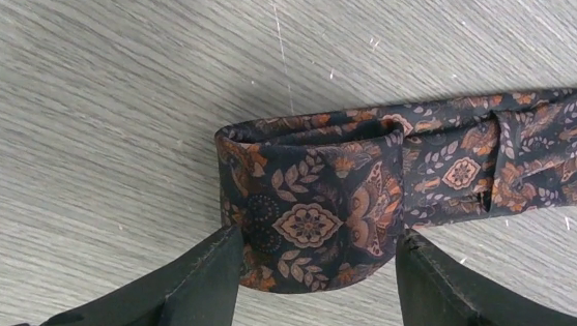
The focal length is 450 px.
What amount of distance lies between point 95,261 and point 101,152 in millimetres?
43

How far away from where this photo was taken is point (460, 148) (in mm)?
203

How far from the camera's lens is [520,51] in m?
0.211

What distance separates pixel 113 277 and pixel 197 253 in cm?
7.7

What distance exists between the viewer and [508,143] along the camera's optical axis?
20.3cm

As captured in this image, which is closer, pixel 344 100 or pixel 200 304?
pixel 200 304

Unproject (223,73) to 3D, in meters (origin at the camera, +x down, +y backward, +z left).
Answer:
(-0.033, -0.172, 0.024)

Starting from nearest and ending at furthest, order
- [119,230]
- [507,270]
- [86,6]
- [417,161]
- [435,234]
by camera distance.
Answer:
1. [86,6]
2. [119,230]
3. [417,161]
4. [435,234]
5. [507,270]

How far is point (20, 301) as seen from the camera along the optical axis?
170mm

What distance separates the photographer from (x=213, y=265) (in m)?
0.114

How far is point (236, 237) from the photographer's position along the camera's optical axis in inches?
5.52

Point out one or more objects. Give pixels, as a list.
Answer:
- tie [326, 211]

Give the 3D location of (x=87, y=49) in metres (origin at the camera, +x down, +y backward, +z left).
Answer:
(-0.038, -0.157, 0.067)

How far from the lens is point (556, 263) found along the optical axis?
0.259 metres

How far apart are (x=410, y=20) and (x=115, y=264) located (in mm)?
156

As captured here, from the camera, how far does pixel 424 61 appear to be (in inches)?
7.73

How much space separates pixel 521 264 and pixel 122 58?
233 mm

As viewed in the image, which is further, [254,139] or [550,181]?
[550,181]
